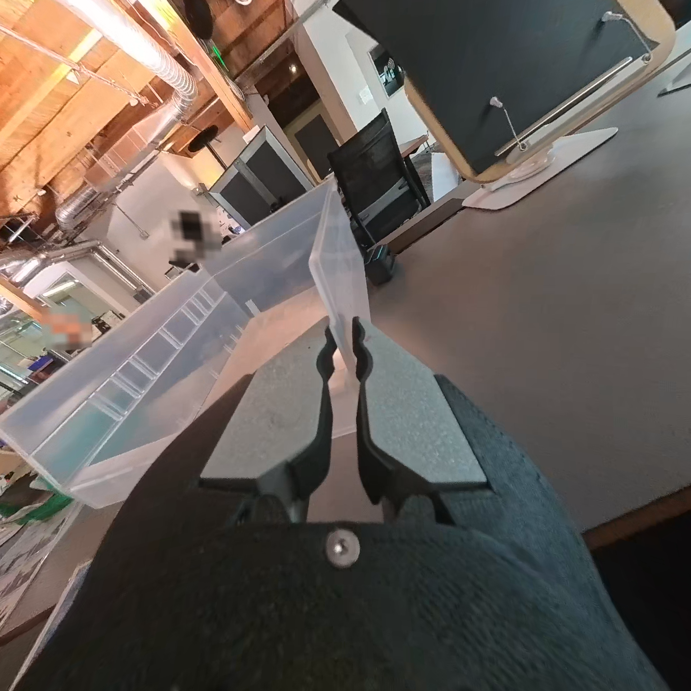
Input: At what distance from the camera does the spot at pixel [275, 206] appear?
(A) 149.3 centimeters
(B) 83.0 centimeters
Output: (B)
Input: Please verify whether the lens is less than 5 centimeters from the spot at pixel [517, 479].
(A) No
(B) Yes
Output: (A)
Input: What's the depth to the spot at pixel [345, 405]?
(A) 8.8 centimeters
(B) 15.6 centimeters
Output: (B)
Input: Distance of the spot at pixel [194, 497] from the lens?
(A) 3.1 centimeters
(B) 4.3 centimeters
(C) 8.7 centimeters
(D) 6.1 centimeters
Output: (D)
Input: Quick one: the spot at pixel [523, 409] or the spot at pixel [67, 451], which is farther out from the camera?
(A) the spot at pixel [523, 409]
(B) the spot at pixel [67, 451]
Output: (A)
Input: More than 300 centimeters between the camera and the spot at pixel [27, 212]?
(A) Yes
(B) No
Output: (A)
